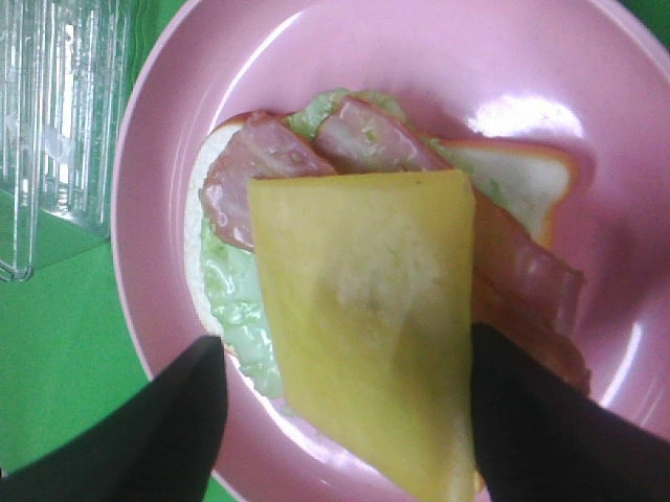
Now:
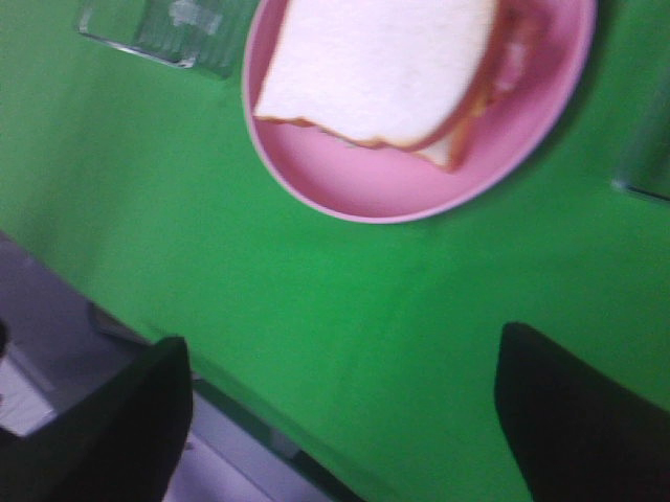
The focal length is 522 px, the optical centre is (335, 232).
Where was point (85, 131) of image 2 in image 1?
out of view
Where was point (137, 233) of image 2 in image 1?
[52, 432]
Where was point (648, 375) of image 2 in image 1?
out of view
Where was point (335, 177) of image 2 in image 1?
[297, 442]
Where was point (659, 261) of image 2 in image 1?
out of view
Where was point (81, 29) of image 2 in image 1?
out of view
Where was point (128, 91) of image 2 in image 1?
out of view
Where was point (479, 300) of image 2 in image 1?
out of view
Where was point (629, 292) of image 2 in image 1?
out of view
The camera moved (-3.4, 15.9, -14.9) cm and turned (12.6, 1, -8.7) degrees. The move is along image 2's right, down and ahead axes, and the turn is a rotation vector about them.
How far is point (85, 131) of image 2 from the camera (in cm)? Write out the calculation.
In image 1: out of view, so can't triangulate
Depth ≈ 47.9 cm
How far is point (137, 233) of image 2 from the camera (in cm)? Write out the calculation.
In image 1: (52, 432)
Lens distortion: small
Without the rotation = (52, 432) rotated by (-12.6, -1, 8.7) degrees = (-32, 527)
Parallax in y = 527 − 233 = 294 px
Pixels from centre = 527 − 232 = 295 px
Depth = (focal length × move down − pixels from centre × move ahead) / parallax = (522 × 15.9 − 295 × (-14.9)) / 294 = (8299.8 − (-4395.5)) / 294 = 12695.3 / 294 = 43.2 cm
